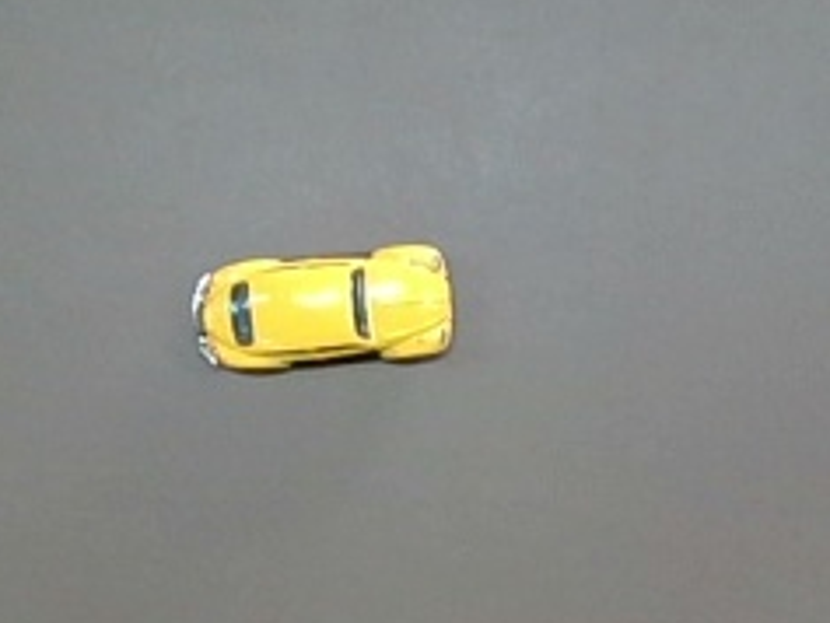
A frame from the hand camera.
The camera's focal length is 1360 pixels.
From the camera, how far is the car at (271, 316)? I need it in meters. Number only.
0.575
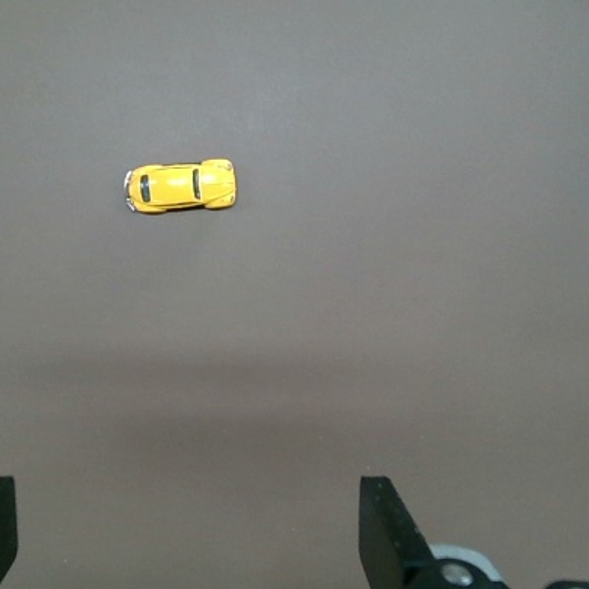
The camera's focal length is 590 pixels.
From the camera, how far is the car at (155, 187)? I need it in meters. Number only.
0.573
